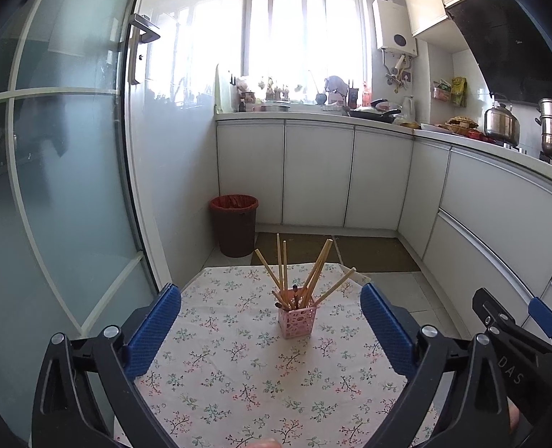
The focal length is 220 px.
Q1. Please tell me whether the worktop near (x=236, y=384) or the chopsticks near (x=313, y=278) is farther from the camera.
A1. chopsticks

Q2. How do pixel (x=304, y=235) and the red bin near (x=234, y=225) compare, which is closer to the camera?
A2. red bin near (x=234, y=225)

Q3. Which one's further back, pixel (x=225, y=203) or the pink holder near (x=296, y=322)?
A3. pixel (x=225, y=203)

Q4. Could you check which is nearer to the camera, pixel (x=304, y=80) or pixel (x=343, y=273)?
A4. pixel (x=343, y=273)

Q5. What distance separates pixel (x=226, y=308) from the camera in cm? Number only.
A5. 56.2

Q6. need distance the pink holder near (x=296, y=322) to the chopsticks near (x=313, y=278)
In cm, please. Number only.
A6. 10.8

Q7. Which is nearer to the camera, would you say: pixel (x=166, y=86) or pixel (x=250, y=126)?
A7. pixel (x=166, y=86)

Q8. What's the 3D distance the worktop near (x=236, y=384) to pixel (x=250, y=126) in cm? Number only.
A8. 121.4

